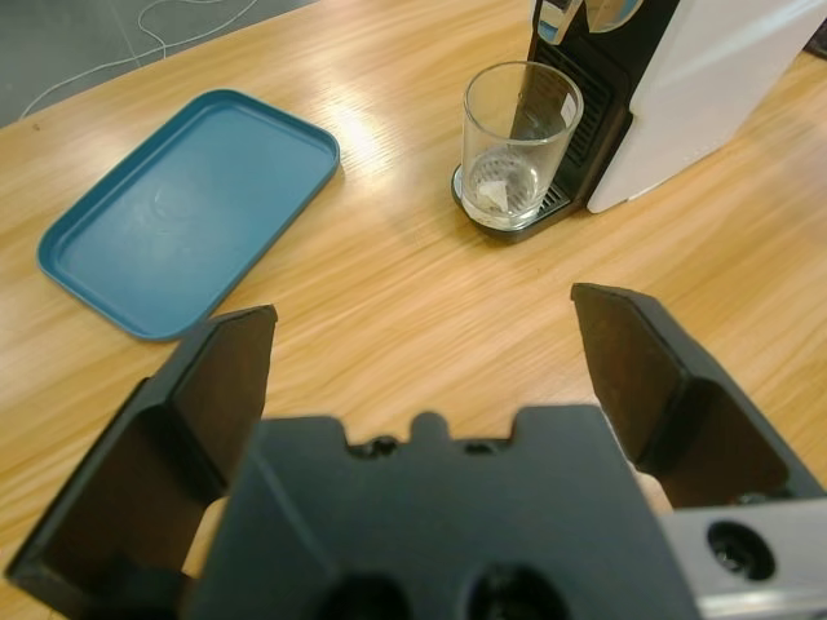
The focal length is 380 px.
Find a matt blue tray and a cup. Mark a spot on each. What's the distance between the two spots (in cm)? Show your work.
Matt blue tray: pixel (171, 229), depth ≈ 32.6 cm
Cup: pixel (523, 106), depth ≈ 27.4 cm
Difference in the image plane ≈ 29.6 cm
Depth difference = 32.6 - 27.4 = 5.2 cm
Distance = √(difference in the image plane² + depth difference²) = √(29.6² + 5.2²) = 30.1 cm
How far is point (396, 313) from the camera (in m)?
0.30
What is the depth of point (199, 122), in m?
0.37
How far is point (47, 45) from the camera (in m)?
1.58
